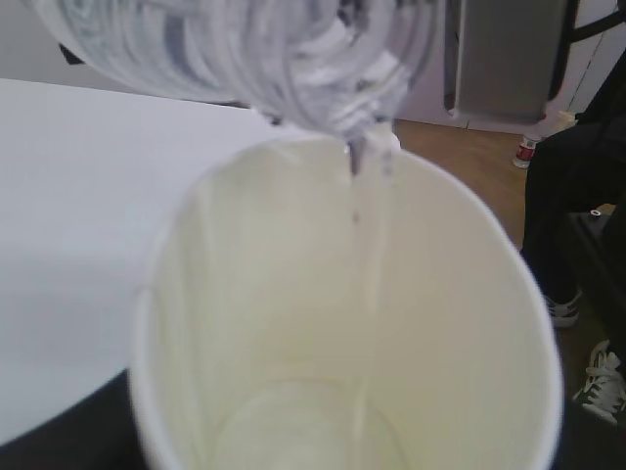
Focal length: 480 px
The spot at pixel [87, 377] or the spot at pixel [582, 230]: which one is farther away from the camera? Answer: spot at pixel [582, 230]
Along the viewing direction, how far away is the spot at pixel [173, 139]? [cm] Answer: 43.6
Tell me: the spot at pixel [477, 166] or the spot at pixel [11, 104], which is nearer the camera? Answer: spot at pixel [11, 104]
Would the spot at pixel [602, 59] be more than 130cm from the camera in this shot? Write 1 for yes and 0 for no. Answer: 1
